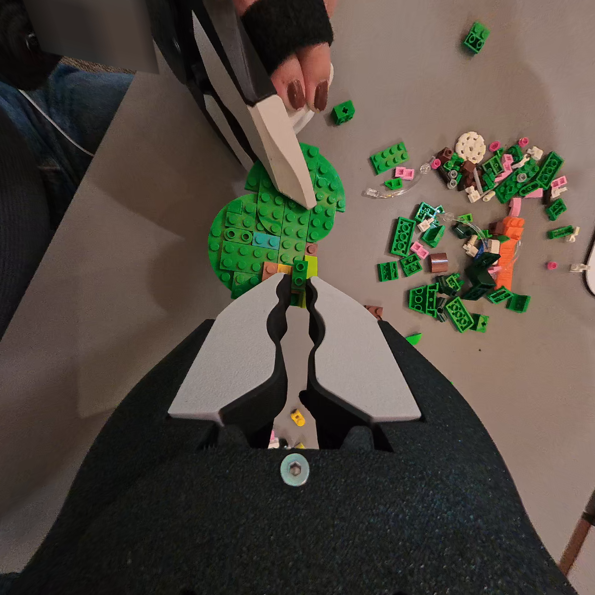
Input: Please tell me the depth of the green base plate near (277, 225) as seen from the camera.
Output: 14.4 centimetres
Input: what is distance between the small green brick near (299, 273) and the green base plate near (277, 225)
Output: 3.1 centimetres
Input: Can you tell how far the small green brick near (299, 273) is from the camera?
Output: 14.0 centimetres
